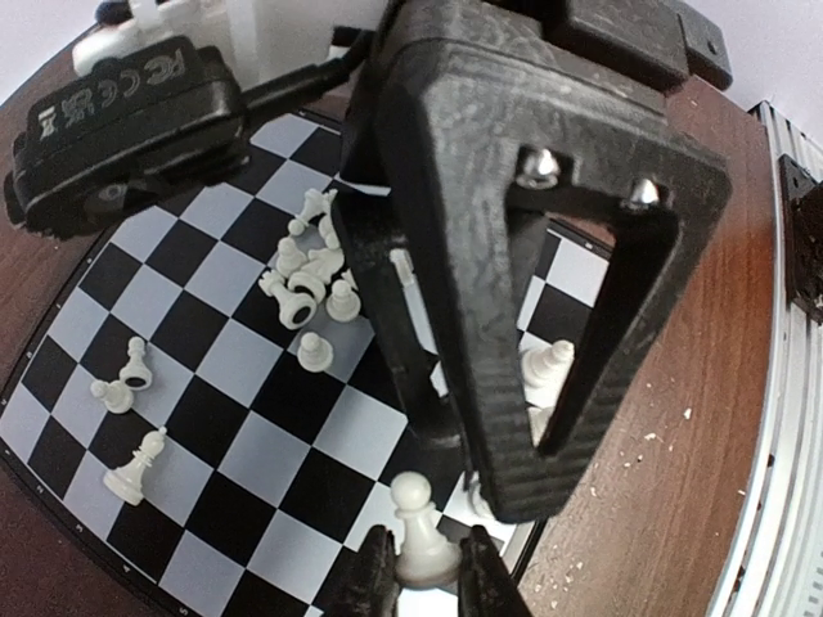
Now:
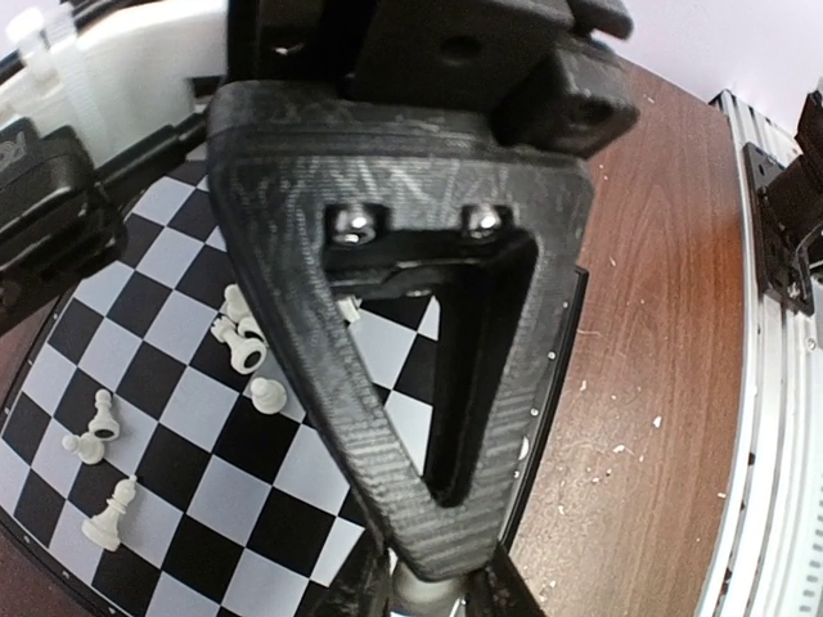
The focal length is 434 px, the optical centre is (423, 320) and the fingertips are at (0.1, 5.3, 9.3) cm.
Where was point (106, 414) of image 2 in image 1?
[138, 362]
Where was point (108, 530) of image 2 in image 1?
[132, 483]
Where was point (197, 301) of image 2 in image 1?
[244, 253]
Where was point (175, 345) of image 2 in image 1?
[218, 296]
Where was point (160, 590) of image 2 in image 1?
[181, 550]
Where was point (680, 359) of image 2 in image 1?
[712, 355]
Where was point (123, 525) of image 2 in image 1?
[148, 479]
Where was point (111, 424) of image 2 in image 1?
[144, 373]
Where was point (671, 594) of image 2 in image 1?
[689, 586]
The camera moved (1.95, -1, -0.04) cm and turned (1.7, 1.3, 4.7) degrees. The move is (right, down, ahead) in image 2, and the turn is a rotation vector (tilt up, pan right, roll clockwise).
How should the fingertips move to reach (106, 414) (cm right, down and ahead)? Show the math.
Same point in image 1: (138, 362)
Lens distortion: too large to triangulate
Depth ≈ 16.7 cm
Right of the camera ≈ -15.2 cm
Down from the camera ≈ 4.5 cm
From the fingertips = (right, down, depth) − fingertips = (-15.2, 4.5, 16.7) − (0.1, 5.3, 9.3) = (-15.3, -0.8, 7.4) cm
Would closing now pinch that exact spot? no
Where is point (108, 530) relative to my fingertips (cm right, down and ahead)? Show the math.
Same point in image 1: (132, 483)
Lens distortion: too large to triangulate
Depth ≈ 14.3 cm
Right of the camera ≈ -14.1 cm
Down from the camera ≈ 9.4 cm
From the fingertips = (right, down, depth) − fingertips = (-14.1, 9.4, 14.3) − (0.1, 5.3, 9.3) = (-14.2, 4.1, 5.0) cm
Would closing now pinch that exact spot? no
